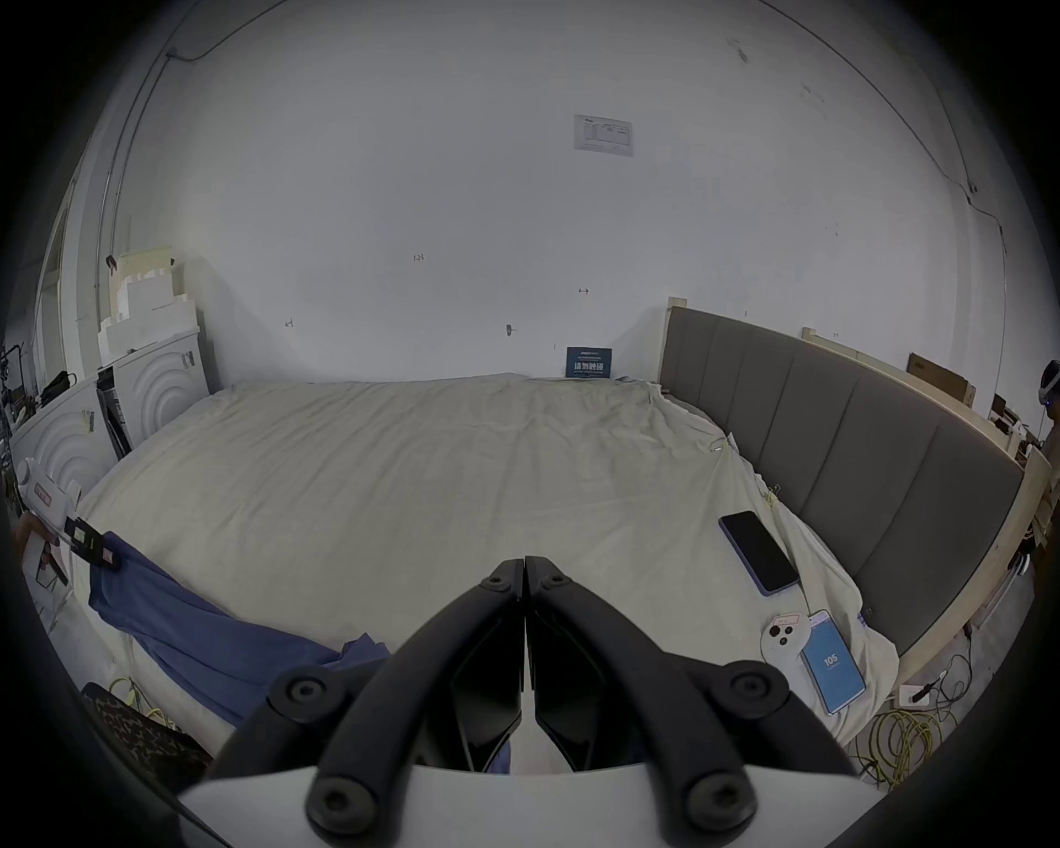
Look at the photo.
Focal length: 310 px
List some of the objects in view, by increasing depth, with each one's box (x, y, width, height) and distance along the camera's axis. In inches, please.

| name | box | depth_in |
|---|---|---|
| black smartphone | [719, 511, 80, 85] | 13.9 |
| dark blue card | [565, 347, 47, 32] | 47.0 |

